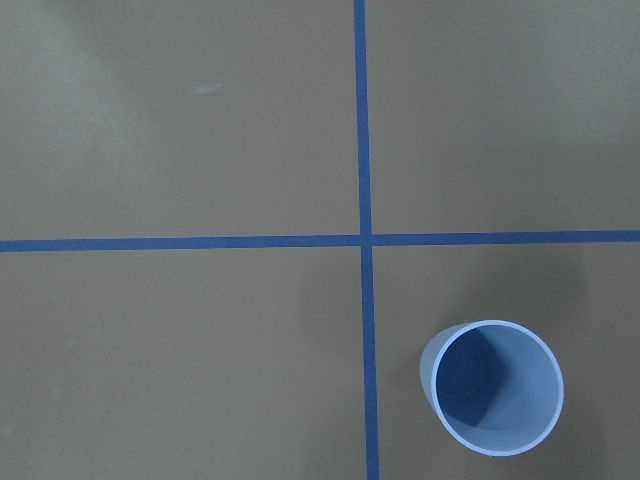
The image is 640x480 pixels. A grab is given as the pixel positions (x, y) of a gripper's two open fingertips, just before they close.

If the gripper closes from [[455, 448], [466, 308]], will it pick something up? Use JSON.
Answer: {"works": true}

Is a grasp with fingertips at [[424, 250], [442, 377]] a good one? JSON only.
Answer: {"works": false, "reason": "slips"}

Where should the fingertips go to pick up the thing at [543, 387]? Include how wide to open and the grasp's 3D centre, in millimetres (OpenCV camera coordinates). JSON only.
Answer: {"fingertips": [[456, 446], [509, 315]], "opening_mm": 90, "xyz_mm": [105, 89, 300]}

